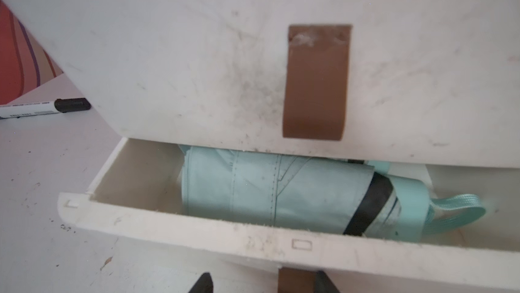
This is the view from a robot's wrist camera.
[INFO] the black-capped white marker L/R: left
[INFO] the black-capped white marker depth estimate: 28 centimetres
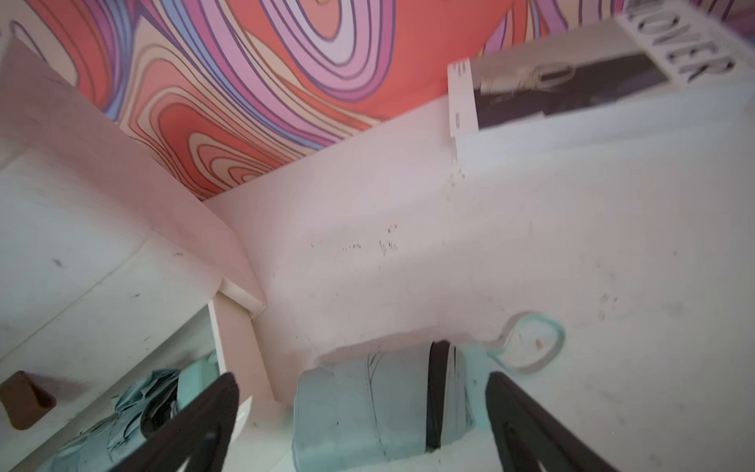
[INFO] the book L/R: right
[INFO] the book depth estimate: 26 centimetres
